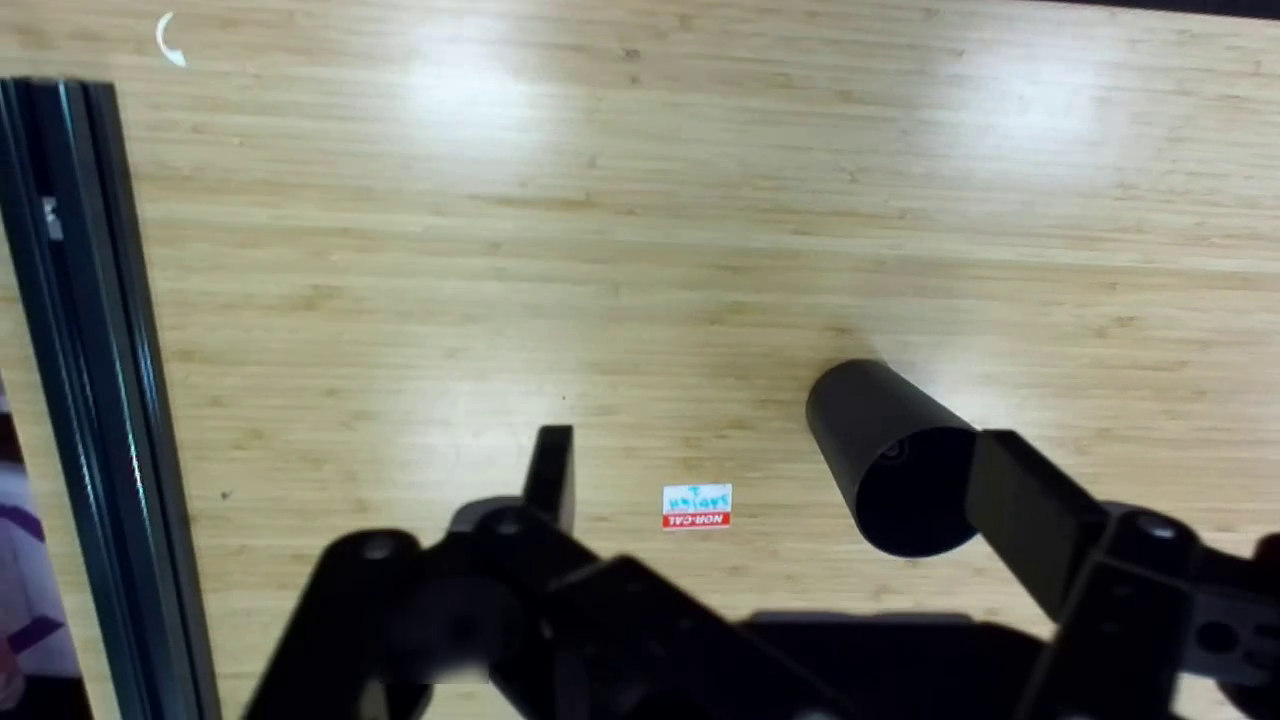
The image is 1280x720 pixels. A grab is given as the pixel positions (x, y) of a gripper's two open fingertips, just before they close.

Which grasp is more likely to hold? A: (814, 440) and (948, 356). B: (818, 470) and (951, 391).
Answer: B

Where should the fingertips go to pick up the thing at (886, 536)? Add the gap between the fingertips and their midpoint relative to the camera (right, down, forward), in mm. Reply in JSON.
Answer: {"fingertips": [[823, 483], [955, 511]], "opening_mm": 90, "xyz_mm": [153, 82, 447]}

